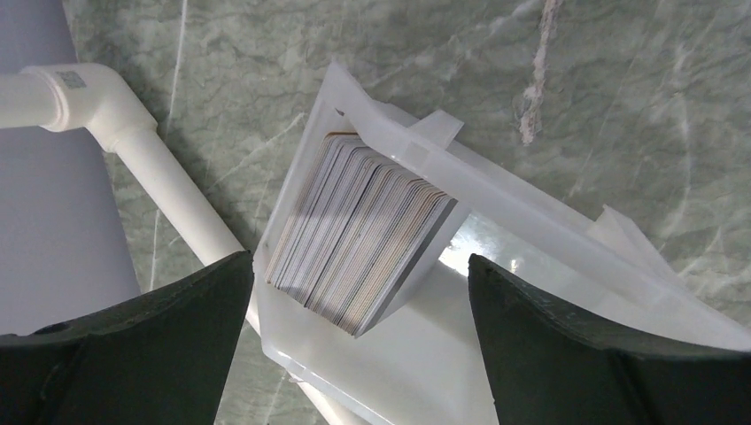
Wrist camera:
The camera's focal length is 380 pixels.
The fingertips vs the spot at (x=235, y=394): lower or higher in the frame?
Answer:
Higher.
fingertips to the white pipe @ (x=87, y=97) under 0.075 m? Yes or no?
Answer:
No.
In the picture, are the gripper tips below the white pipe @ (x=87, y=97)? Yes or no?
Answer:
Yes.
